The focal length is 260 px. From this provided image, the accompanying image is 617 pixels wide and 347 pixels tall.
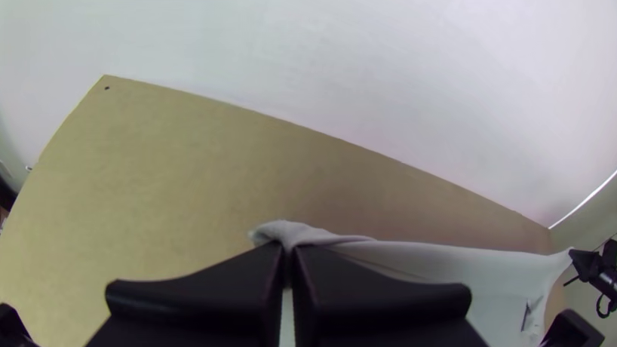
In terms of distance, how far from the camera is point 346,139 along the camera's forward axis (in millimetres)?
359

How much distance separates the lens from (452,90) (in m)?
0.289

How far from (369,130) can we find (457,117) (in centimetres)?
13.4

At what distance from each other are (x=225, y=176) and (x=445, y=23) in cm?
28.6

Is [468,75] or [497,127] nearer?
[468,75]

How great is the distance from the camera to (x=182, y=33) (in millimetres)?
231

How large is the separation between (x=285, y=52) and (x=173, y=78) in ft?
0.466

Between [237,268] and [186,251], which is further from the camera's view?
[186,251]

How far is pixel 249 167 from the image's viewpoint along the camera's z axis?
261 mm

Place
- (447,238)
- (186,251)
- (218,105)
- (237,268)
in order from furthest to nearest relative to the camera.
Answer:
(447,238) → (218,105) → (186,251) → (237,268)

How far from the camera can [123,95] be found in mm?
244

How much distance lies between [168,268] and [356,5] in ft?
0.956

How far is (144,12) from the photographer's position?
20.2cm

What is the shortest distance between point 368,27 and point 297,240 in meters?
0.232

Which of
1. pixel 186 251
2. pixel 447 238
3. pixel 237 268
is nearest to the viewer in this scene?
pixel 237 268

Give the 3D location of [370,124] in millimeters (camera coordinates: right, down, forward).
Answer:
(84, -65, 339)

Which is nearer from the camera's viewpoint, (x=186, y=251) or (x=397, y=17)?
(x=186, y=251)

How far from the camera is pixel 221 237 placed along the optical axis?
0.207 meters

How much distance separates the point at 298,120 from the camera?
334mm

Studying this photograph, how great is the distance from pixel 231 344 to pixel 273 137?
0.894 ft

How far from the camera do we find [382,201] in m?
0.309

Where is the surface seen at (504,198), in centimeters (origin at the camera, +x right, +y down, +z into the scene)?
(44.8, 5.4, 47.0)

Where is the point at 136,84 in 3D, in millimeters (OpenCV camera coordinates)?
(-212, -113, 261)
